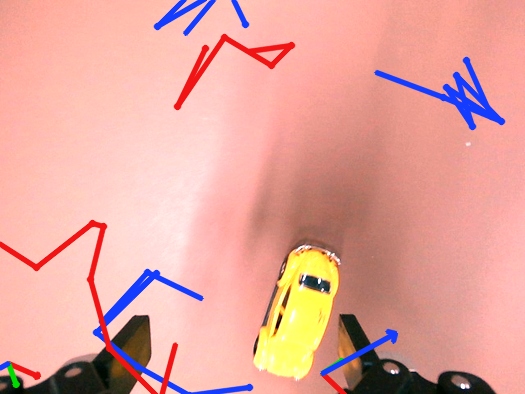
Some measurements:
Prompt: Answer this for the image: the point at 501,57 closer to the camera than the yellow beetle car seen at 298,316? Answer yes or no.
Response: No

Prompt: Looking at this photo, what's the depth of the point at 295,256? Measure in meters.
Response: 0.246m

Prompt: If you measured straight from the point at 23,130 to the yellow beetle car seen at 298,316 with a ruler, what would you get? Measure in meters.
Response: 0.249m

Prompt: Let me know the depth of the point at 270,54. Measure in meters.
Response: 0.248m

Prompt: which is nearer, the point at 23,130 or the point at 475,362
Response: The point at 23,130

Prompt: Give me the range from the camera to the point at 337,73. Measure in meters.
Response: 0.253m

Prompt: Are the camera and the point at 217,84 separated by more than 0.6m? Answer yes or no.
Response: No

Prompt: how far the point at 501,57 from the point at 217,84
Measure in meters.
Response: 0.234m

